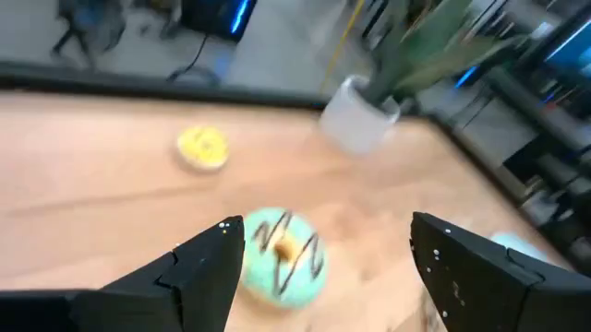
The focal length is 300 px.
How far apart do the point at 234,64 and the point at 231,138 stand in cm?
195.4

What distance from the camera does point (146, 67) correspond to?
156.8 centimetres

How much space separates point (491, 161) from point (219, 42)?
2.062m

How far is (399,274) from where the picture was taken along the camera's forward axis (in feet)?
1.075

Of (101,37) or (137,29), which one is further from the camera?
(137,29)

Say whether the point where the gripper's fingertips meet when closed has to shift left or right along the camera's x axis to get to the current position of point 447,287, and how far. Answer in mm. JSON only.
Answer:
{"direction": "right", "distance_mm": 32}

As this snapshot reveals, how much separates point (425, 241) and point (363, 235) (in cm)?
25.5

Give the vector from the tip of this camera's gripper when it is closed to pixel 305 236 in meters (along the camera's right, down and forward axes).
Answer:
(-0.004, 0.039, 0.146)

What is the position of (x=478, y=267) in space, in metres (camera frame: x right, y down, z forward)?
(0.043, 0.023, 0.070)

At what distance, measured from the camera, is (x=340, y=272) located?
28.9 cm

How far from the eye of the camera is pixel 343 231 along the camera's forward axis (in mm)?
331

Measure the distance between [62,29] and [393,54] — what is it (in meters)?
1.641

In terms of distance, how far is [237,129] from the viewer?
35.5cm

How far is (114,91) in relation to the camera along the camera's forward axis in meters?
0.289

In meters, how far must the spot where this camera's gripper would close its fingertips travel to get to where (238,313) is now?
0.147

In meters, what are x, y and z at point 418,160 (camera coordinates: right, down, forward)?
(0.225, -0.015, 0.555)

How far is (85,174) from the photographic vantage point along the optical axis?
0.228 metres

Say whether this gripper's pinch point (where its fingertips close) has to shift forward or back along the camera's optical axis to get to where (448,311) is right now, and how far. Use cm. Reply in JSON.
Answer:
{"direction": "back", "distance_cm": 2.6}

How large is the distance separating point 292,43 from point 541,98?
2.350 meters

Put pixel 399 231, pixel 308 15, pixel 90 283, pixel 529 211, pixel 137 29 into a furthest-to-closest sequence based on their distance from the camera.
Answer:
pixel 308 15 > pixel 137 29 > pixel 529 211 > pixel 399 231 > pixel 90 283

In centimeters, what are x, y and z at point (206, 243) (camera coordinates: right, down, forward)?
(-2.4, 2.0, 8.0)

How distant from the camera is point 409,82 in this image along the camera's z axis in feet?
1.265

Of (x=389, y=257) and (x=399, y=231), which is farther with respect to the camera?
(x=399, y=231)

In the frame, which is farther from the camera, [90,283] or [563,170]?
[563,170]

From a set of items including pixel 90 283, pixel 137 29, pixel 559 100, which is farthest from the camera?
pixel 137 29

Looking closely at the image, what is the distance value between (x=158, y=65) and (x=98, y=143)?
1602mm

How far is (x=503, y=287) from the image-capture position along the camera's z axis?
63 mm
